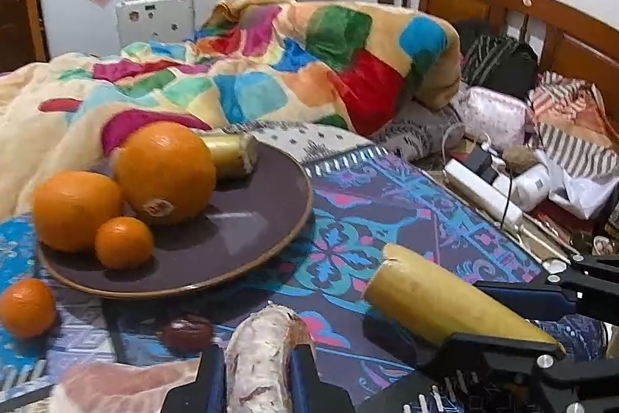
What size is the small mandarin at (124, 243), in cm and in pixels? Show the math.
Actual span ≈ 3.0 cm
Opposite edges: (124, 216), (124, 270)
Span in pixels = 270 - 216 = 54 px
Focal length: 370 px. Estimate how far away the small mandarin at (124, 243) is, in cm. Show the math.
Depth = focal length · actual span / span in pixels = 370 · 3.0 / 54 = 20.6 cm
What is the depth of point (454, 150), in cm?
74.3
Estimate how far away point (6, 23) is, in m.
1.573
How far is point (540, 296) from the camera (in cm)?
13.8
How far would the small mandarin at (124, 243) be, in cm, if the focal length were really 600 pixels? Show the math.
Depth = focal length · actual span / span in pixels = 600 · 3.0 / 54 = 33.3 cm
